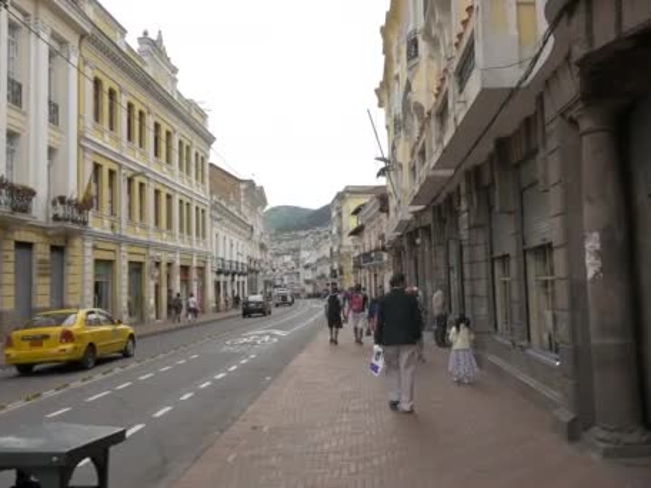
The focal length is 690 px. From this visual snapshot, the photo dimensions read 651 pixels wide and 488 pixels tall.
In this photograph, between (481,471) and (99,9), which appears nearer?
(481,471)

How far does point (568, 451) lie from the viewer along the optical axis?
6662mm

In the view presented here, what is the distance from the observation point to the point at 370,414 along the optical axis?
29.6 ft

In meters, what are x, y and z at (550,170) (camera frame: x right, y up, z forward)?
(2.56, 0.84, 7.77)

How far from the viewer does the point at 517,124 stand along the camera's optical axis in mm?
10635

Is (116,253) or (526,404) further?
(116,253)

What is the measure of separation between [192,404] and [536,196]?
6198 millimetres

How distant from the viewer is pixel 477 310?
47.7 feet

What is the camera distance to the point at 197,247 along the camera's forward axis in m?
48.7

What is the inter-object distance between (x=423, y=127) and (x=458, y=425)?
11.7 m

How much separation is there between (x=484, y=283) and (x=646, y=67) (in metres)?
8.17

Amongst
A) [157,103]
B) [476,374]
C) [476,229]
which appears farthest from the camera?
[157,103]

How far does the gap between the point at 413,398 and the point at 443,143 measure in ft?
18.8

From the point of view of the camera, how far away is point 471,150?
12.9 metres

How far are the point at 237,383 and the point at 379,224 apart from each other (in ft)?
130

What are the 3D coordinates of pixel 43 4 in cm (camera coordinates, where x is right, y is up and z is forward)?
(-1029, 873, 2525)

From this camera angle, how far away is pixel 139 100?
35993 mm

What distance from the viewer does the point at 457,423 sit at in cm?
829

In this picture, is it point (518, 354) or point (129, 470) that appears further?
point (518, 354)

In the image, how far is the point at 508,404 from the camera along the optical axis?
9.40 meters

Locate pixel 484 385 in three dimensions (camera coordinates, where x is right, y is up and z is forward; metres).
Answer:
(2.63, -2.35, 11.27)

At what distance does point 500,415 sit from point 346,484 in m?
3.35

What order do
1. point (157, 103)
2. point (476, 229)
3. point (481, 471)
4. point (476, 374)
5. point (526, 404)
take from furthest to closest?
point (157, 103) > point (476, 229) > point (476, 374) > point (526, 404) > point (481, 471)
